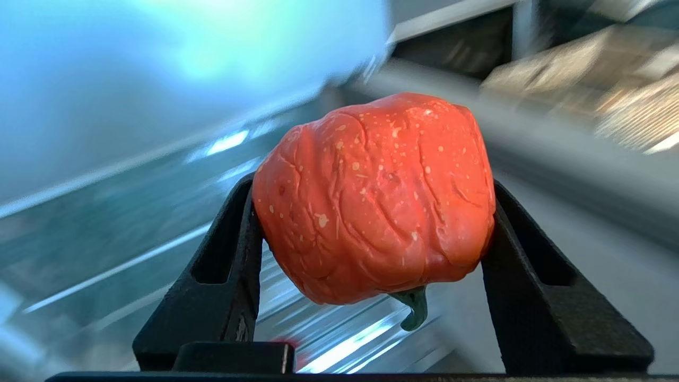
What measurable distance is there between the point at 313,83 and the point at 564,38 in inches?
39.72

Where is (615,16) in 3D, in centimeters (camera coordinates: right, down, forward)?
(78.5, -50.5, 97.3)

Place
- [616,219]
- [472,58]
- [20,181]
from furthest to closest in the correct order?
[472,58] → [20,181] → [616,219]

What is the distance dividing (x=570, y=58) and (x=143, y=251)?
1.02m

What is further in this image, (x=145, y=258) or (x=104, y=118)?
(x=145, y=258)

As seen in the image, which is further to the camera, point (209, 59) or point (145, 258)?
point (145, 258)

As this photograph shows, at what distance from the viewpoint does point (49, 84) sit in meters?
0.29

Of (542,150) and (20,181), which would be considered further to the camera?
(20,181)

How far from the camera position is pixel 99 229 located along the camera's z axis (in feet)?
1.51

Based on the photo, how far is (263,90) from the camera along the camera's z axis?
388 mm

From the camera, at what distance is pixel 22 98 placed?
0.29 metres

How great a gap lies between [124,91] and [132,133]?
4.2 cm

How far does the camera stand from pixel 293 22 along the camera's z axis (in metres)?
0.37

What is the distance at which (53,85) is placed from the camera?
0.971ft

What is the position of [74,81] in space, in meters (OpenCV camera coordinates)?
(-0.238, -0.099, 0.302)

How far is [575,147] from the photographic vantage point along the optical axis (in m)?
0.22

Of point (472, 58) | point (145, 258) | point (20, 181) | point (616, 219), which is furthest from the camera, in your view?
point (472, 58)

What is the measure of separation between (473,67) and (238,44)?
2.232ft

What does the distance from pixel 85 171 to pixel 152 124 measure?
79mm

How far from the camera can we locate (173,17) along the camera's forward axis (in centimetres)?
31.8

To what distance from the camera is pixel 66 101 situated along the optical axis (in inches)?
11.99

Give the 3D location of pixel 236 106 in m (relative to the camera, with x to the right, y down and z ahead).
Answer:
(-0.117, -0.095, 0.381)

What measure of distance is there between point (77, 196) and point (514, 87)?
2.865 feet
